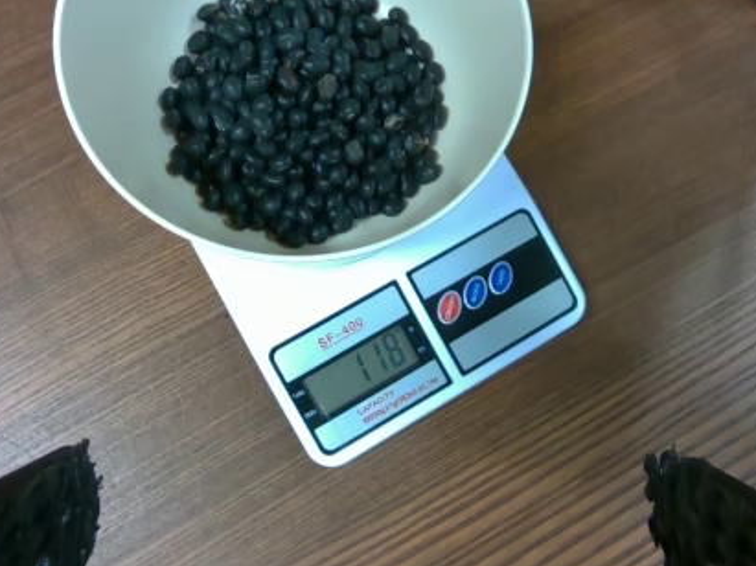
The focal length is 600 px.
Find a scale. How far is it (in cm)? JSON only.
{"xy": [379, 333], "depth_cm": 27.8}
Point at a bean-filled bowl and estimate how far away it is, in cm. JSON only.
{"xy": [295, 74], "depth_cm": 25.7}
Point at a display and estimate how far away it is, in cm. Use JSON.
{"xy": [352, 377], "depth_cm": 27.5}
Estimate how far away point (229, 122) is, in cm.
25.2
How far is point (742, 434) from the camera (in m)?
0.304
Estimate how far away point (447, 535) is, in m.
0.286
